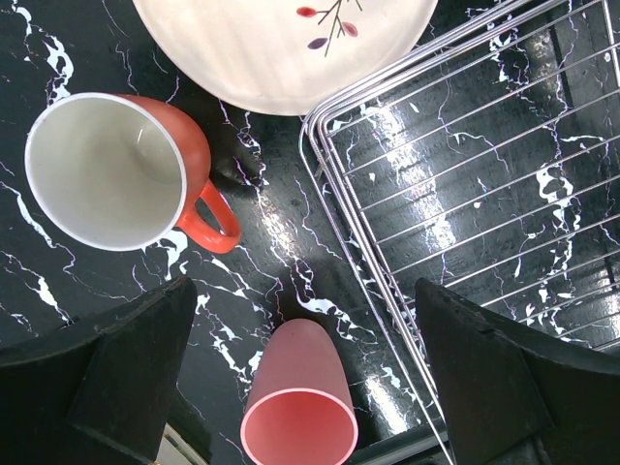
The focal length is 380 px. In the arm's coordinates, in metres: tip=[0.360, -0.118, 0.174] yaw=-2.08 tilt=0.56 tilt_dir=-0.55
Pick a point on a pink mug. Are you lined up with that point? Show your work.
Pink mug: pixel (298, 403)
Going straight down, the gripper lands at: (303, 198)
Error right in the image ≈ -0.003 m
Error up in the image ≈ -0.163 m
Image right, in the arm's axes = (cos(yaw), sin(yaw)) = (cos(-2.08), sin(-2.08)) = (-0.487, -0.873)
Image up, in the arm's axes = (-sin(yaw), cos(yaw)) = (0.873, -0.487)
Move = error right · image right + error up · image up = -0.003 · (-0.487, -0.873) + (-0.163) · (0.873, -0.487) = (-0.141, 0.082) m
Target = tip + move = (0.360, -0.118) + (-0.141, 0.082) = (0.219, -0.036) m
Length of the move = √((-0.141)² + 0.082²) = 0.163 m
Lined up (within 0.02 m)? 0.163 ≥ 0.02, so no
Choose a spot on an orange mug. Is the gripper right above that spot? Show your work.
Orange mug: pixel (111, 170)
Going straight down, the gripper lands at: (303, 198)
Error right in the image ≈ -0.129 m
Error up in the image ≈ 0.026 m
Image right, in the arm's axes = (cos(yaw), sin(yaw)) = (cos(-2.08), sin(-2.08)) = (-0.487, -0.873)
Image up, in the arm's axes = (-sin(yaw), cos(yaw)) = (0.873, -0.487)
Move = error right · image right + error up · image up = -0.129 · (-0.487, -0.873) + 0.026 · (0.873, -0.487) = (0.086, 0.100) m
Target = tip + move = (0.360, -0.118) + (0.086, 0.100) = (0.446, -0.018) m
Length of the move = √(0.086² + 0.100²) = 0.132 m
Lined up (within 0.02 m)? 0.132 ≥ 0.02, so no
